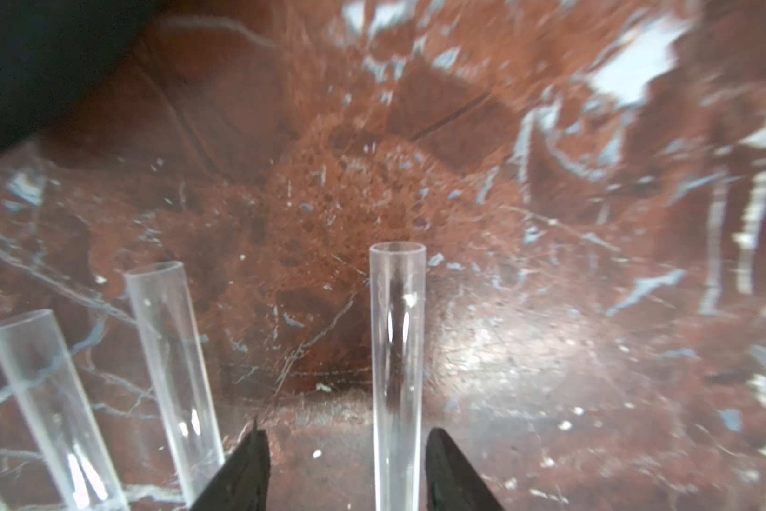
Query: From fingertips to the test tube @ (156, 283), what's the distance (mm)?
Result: 76
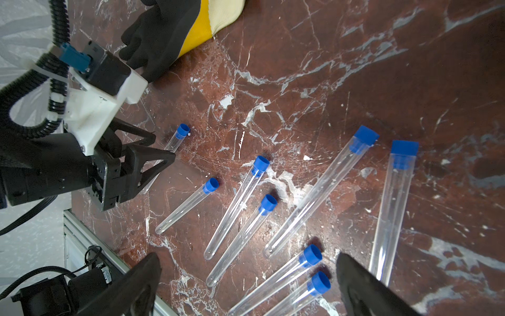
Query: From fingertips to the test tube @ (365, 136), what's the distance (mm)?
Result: 126
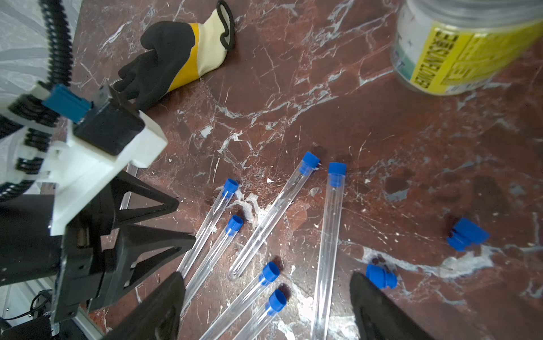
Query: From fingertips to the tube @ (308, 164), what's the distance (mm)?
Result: 117
